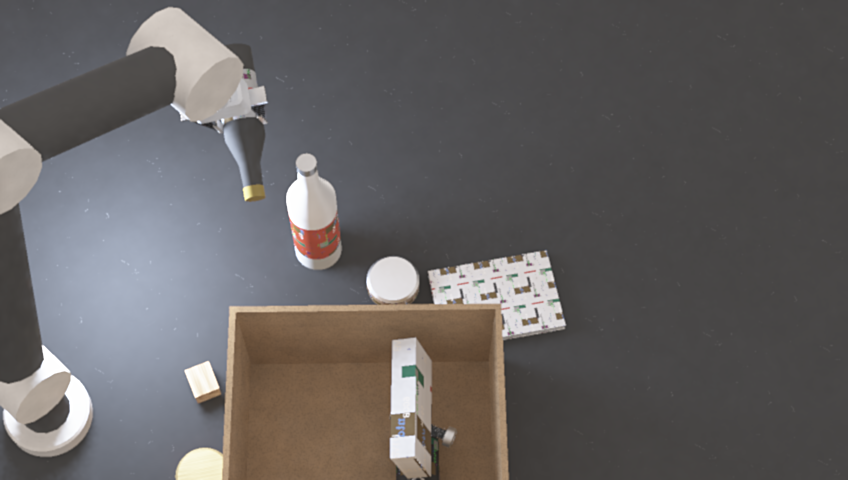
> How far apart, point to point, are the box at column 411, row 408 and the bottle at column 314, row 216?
0.34 m.
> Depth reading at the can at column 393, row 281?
2.35 m.
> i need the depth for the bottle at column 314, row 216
2.22 m.
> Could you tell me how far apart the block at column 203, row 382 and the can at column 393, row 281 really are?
0.34 m.
